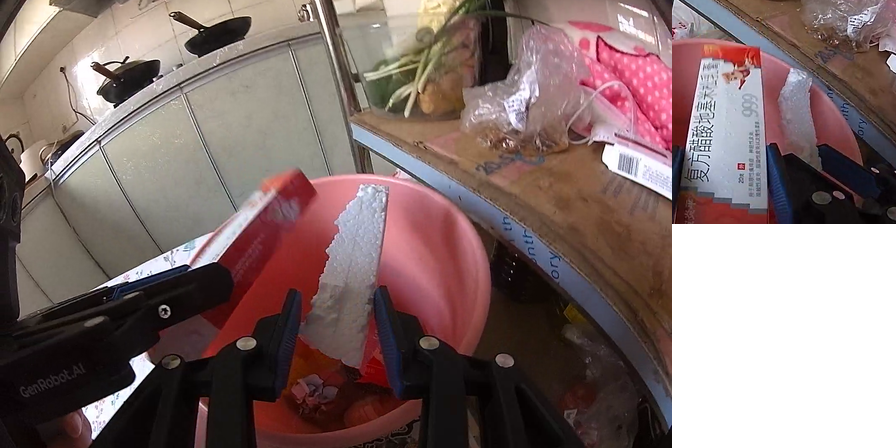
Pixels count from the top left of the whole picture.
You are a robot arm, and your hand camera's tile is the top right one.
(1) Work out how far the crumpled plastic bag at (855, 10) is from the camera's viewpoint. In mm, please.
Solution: Roughly 300 mm
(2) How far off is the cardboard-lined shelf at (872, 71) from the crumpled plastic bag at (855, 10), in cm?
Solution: Roughly 9.2 cm
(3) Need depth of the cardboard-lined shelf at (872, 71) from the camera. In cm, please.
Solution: Roughly 35.1 cm
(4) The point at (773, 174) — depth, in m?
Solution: Roughly 0.108 m
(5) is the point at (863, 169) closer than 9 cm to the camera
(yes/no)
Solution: No
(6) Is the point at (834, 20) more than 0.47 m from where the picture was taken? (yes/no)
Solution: No
